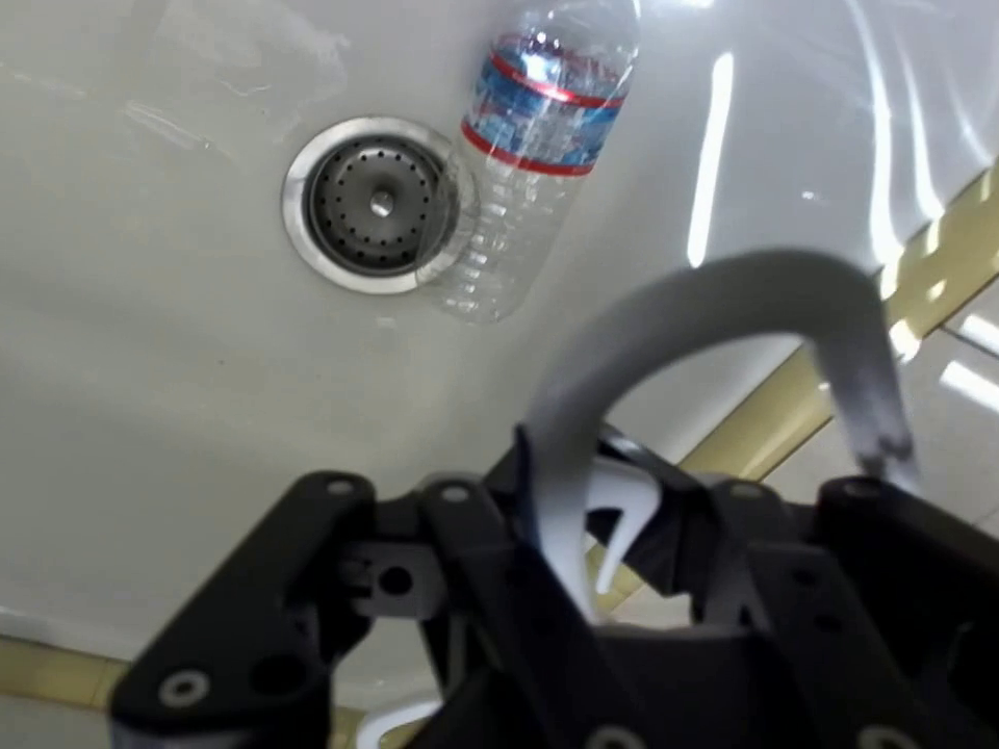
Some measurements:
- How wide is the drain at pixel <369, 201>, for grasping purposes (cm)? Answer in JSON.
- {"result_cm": 10.1}
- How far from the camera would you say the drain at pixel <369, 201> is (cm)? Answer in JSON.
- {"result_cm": 45.3}
